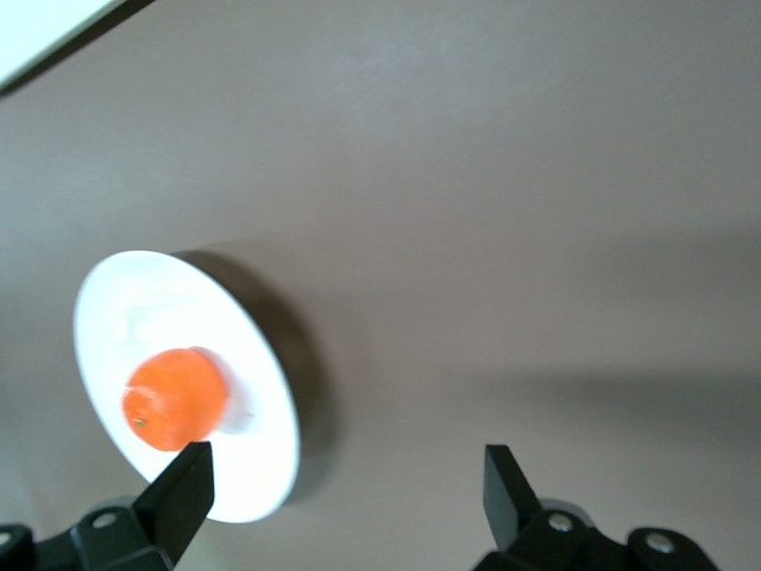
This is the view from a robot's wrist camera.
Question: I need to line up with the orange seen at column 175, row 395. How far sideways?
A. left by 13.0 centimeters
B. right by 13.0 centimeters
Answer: A. left by 13.0 centimeters

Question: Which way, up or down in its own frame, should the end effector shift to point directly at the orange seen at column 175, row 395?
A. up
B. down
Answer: B. down

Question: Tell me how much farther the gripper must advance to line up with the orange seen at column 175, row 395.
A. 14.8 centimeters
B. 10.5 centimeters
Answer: A. 14.8 centimeters

